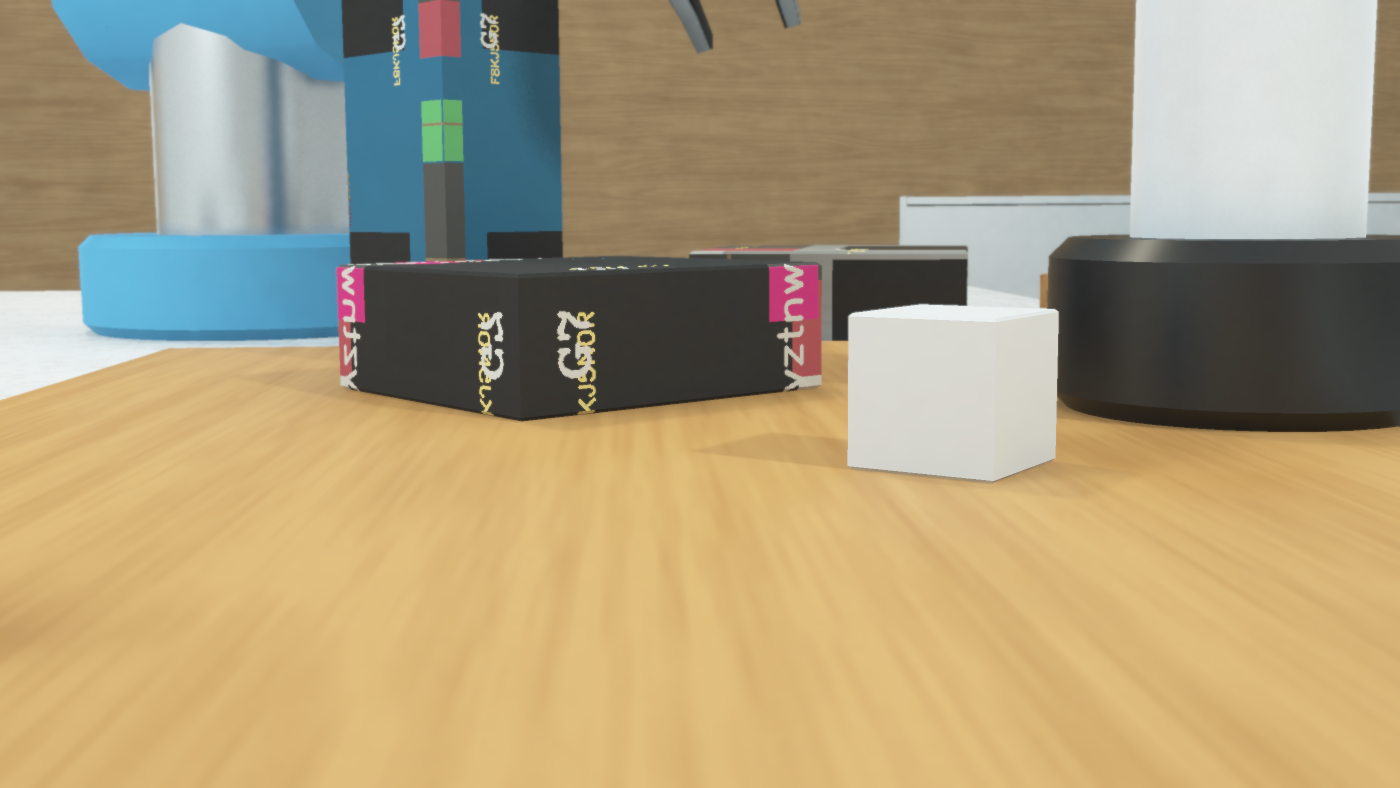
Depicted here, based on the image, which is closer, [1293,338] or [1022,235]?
[1293,338]

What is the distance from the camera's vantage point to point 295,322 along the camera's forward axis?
51.4 centimetres

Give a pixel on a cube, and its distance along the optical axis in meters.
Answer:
[952, 390], 0.232 meters

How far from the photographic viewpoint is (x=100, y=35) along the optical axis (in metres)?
0.55

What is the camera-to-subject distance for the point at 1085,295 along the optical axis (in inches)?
11.71

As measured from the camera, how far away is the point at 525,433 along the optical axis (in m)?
0.28

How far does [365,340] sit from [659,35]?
2511 millimetres

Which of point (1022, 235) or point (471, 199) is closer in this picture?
point (471, 199)

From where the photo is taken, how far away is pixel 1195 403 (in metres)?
0.28

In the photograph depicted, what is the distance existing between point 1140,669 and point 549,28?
301 millimetres

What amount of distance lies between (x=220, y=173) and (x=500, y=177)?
17.9cm

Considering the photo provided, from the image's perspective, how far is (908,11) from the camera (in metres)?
2.92

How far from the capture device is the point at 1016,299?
2.331ft

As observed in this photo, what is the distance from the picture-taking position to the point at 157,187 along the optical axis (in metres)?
0.55

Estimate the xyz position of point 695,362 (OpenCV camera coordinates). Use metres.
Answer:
(-0.001, -0.007, 0.327)

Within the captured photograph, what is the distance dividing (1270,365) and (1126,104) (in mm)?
2970

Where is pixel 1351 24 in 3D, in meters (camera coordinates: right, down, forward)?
(0.122, -0.069, 0.286)
